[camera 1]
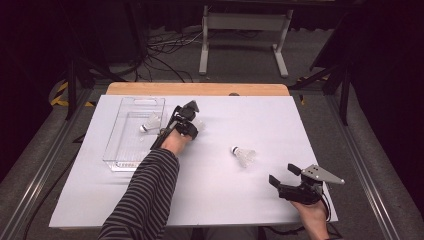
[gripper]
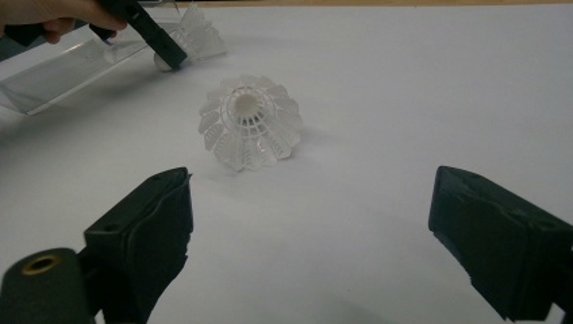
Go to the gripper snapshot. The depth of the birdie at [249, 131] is 19.3 cm.
